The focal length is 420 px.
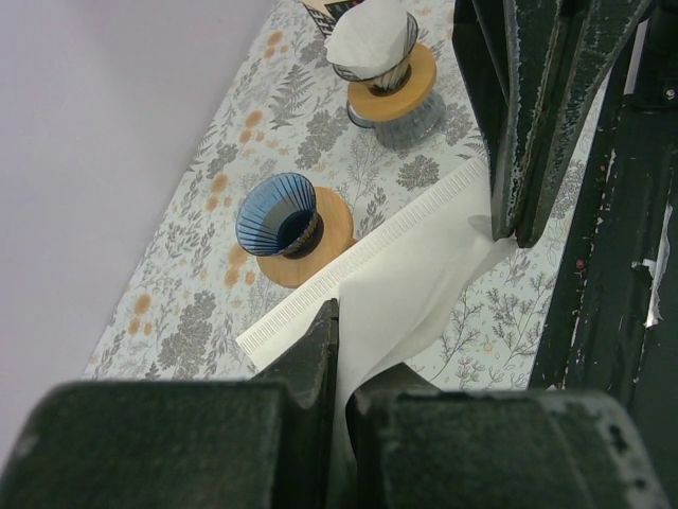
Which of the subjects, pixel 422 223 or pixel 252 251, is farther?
pixel 252 251

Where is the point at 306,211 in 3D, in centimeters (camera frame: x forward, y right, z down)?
(46.4, -4.3, -4.9)

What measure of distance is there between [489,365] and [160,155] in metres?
0.70

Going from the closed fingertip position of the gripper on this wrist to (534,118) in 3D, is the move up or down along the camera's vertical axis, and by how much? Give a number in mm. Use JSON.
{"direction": "up", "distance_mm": 53}

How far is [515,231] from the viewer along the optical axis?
0.12 metres

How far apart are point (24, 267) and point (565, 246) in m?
0.77

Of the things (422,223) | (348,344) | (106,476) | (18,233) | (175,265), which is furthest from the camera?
(175,265)

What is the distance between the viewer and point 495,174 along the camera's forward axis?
0.12m

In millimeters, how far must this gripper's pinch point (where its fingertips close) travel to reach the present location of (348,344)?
47

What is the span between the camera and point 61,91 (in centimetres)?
64.5

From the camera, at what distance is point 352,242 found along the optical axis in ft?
1.44

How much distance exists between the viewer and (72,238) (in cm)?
69.6

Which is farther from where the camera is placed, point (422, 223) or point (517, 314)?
point (517, 314)

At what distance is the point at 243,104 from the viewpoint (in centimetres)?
84.5

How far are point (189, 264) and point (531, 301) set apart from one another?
55.5cm

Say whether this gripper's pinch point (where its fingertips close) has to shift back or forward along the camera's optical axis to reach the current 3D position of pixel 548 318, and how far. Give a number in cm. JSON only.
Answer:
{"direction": "forward", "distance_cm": 30.1}

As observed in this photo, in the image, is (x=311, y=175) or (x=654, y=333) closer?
(x=654, y=333)

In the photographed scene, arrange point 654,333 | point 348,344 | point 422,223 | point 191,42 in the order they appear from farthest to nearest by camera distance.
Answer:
1. point 191,42
2. point 654,333
3. point 422,223
4. point 348,344

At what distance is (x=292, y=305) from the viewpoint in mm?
158

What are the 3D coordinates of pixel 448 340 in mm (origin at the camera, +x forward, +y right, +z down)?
(486, 121, 100)

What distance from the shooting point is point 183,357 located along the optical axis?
25.81 inches

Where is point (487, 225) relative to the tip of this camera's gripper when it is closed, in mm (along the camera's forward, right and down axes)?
(-14, 49, -30)

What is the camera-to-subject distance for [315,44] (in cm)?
81.6

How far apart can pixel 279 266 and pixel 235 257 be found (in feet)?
0.86

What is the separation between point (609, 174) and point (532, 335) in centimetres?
20.8

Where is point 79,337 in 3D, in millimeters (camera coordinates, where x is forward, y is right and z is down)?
(735, -474, 146)

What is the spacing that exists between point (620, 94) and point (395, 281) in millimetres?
529
